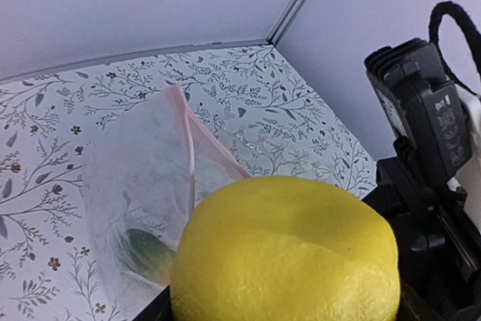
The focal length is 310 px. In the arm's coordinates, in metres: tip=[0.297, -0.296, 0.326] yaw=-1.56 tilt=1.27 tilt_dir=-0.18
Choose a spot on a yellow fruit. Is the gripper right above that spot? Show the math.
Yellow fruit: at (285, 271)
Where the gripper would land: (287, 296)
Gap right in the image: about -0.018 m
Gap up in the image: about -0.004 m
Image right, in the arm's axes = (cos(yaw), sin(yaw)) = (cos(-1.56), sin(-1.56)) = (0.011, -1.000)
Image up, in the arm's axes = (-sin(yaw), cos(yaw)) = (1.000, 0.011)
Move = gap right * image right + gap up * image up = -0.018 * (0.011, -1.000) + (-0.004) * (1.000, 0.011) = (-0.004, 0.018) m
New position = tip + move = (0.297, -0.296) + (-0.004, 0.018) = (0.293, -0.278) m
Length of the move = sqrt((-0.004)^2 + 0.018^2) = 0.018 m
Lined up (within 0.02 m)? 0.018 < 0.02, so yes
